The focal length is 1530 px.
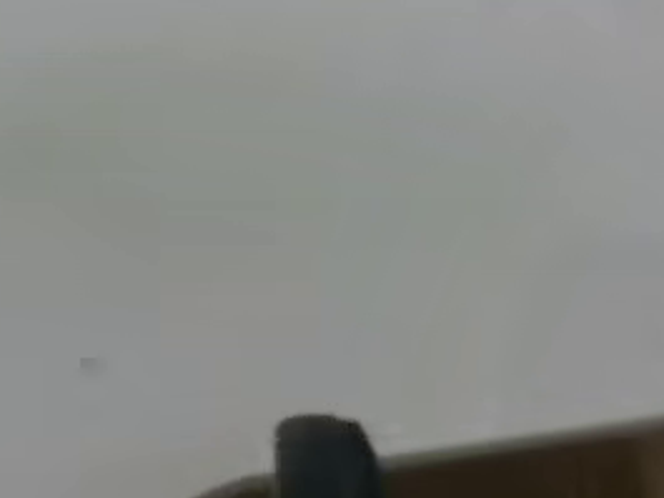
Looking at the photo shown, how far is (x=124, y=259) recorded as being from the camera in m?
0.402

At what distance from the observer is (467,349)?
40.4 centimetres

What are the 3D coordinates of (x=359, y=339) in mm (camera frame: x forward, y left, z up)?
(402, -7, -23)

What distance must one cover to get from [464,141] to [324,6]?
0.056 metres

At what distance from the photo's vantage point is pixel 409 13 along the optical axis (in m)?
0.439

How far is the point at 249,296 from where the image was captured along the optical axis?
1.320 feet

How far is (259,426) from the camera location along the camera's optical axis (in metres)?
0.390

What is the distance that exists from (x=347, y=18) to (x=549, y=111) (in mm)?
62

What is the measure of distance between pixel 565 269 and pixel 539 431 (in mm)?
45

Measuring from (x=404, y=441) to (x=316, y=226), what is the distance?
0.202 ft

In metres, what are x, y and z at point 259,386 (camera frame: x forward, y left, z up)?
(0.394, 0.019, -0.035)

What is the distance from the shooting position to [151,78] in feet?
1.383

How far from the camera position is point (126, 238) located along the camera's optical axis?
15.92 inches

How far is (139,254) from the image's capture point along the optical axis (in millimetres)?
403

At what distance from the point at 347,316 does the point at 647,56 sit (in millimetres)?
118

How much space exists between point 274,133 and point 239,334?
59 mm

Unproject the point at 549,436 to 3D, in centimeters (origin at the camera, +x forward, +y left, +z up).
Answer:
(40.3, -5.5, -4.8)

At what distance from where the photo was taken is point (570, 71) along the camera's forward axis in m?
0.439
